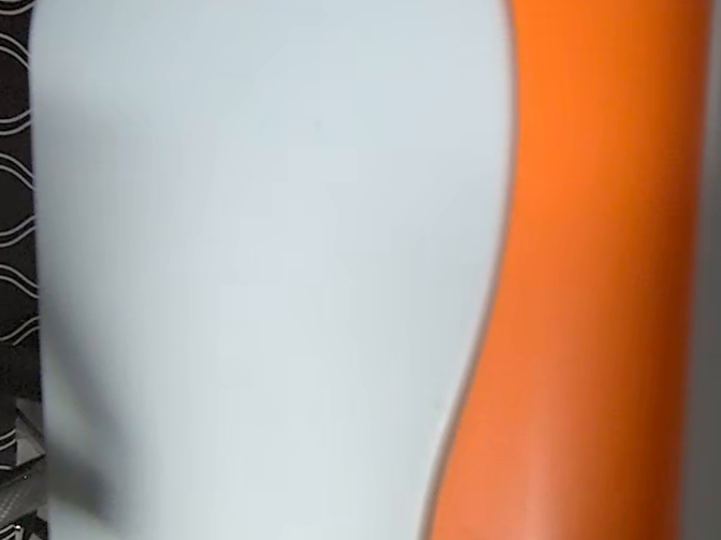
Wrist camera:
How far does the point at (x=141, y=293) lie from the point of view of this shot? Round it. approximately 13 centimetres
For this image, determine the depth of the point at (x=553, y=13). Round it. approximately 7 centimetres
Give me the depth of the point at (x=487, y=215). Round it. approximately 7 centimetres
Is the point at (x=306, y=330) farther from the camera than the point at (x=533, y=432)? yes
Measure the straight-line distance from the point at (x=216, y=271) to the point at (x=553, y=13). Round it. approximately 6 centimetres
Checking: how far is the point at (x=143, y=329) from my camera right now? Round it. approximately 13 centimetres
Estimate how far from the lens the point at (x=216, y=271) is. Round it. approximately 11 centimetres
